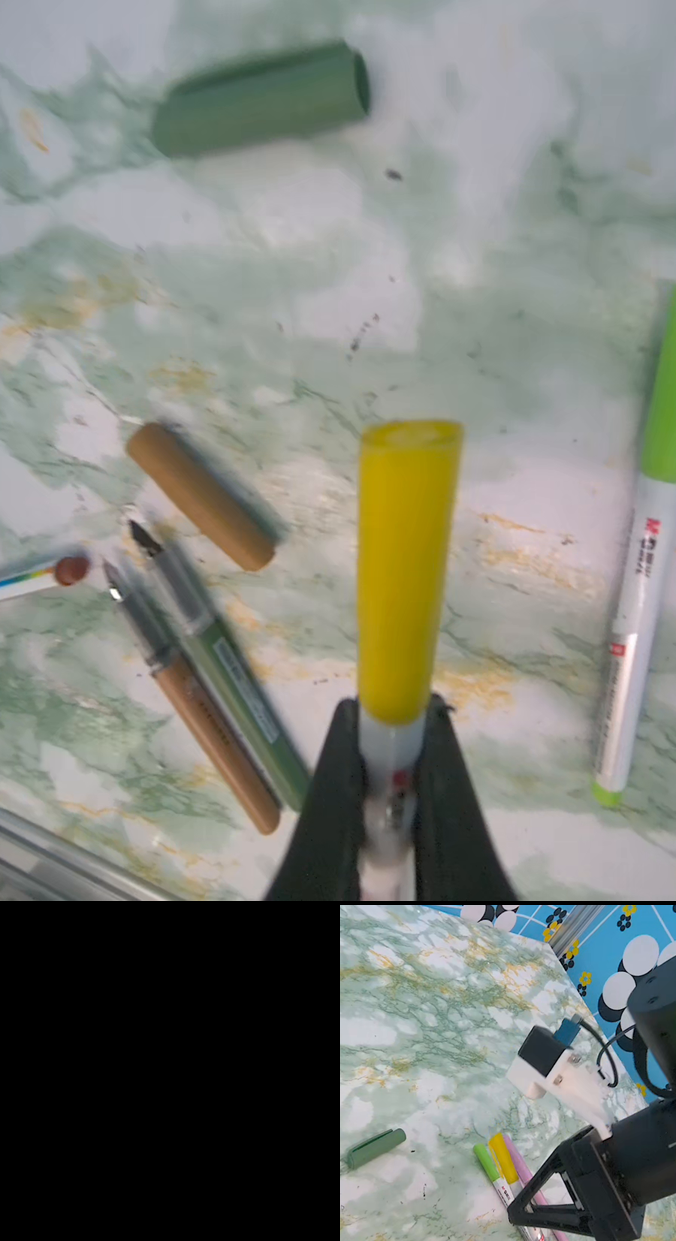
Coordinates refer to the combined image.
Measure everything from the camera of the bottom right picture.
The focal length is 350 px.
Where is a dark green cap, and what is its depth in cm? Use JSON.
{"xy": [377, 1148], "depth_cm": 31.3}
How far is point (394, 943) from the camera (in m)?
0.489
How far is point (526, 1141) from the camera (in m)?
0.449
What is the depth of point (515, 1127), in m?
0.450
